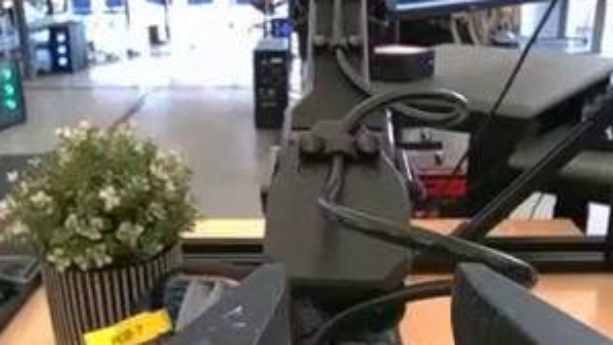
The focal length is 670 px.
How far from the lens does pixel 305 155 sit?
28.8cm

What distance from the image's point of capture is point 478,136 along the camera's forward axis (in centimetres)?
106.0

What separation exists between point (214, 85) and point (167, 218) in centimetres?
482.0

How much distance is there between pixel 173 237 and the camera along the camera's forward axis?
61.2 cm

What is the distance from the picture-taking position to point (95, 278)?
22.78 inches

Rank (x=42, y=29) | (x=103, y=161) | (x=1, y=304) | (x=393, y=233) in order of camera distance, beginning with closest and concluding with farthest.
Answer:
(x=393, y=233) → (x=103, y=161) → (x=1, y=304) → (x=42, y=29)

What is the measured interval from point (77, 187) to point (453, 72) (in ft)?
2.834

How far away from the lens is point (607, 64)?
139.6cm

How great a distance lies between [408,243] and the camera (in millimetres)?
264

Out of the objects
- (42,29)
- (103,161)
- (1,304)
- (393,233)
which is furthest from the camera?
(42,29)

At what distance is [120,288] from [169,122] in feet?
13.173

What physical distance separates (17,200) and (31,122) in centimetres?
425.2

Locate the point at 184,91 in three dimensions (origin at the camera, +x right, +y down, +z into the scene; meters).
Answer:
(-0.946, -0.625, 5.164)

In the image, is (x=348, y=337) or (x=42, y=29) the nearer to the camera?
(x=348, y=337)

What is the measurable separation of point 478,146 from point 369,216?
83.8 centimetres

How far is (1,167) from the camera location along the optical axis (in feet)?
12.062

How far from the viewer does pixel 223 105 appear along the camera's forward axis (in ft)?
15.990

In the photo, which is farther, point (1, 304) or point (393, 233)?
point (1, 304)

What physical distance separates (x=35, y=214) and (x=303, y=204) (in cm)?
38.4

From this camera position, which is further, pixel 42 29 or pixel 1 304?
pixel 42 29

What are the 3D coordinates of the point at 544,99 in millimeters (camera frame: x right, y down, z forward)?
(386, -118, 1083)

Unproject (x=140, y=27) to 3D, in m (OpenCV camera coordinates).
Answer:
(-1.334, -1.164, 5.381)

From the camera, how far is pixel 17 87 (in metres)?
4.353
